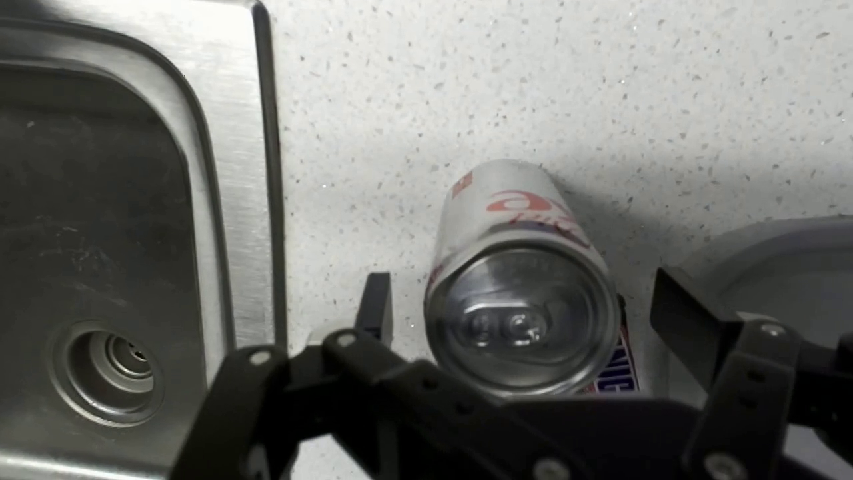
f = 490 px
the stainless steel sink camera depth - 401mm.
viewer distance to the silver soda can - 136mm.
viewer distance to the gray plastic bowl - 228mm.
